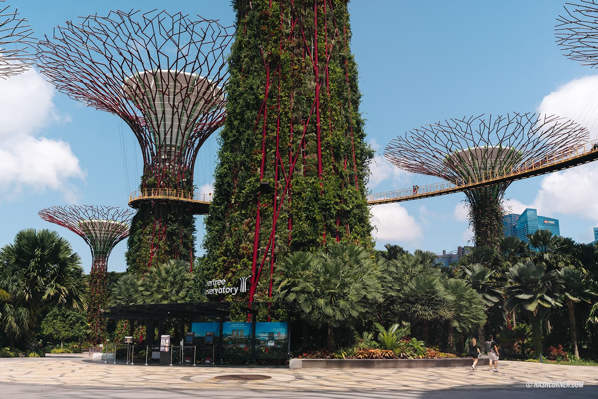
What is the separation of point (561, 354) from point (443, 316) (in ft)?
48.1

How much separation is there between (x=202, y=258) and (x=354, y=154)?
13.7 m

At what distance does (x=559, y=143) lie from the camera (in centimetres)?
5506

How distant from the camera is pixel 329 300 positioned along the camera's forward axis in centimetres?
2448

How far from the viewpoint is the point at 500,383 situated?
1764 centimetres

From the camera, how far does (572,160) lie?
45.6 m

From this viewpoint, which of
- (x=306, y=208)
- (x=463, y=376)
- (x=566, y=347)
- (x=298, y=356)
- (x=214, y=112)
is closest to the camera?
(x=463, y=376)

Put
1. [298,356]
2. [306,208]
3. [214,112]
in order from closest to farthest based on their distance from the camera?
1. [298,356]
2. [306,208]
3. [214,112]

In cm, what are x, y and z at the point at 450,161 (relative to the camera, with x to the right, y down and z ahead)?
(1819, -452, 6084)

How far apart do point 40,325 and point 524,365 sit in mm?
41330

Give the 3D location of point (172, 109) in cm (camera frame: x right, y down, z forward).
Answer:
(-1459, -1040, 5844)

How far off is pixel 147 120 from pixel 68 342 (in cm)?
3807

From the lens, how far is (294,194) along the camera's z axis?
33062 mm

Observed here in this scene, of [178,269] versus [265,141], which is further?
[178,269]

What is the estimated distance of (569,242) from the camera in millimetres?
41469

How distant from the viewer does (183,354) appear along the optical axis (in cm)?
2722

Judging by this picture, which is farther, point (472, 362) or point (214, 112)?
point (214, 112)

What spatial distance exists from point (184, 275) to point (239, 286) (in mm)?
11808

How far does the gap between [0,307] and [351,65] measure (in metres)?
31.8

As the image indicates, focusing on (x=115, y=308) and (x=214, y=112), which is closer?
(x=115, y=308)

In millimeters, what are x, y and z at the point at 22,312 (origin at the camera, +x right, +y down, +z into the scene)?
(-19604, 7990, 36094)

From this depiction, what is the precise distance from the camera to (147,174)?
59.7 meters

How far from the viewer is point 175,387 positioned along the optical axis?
15250mm
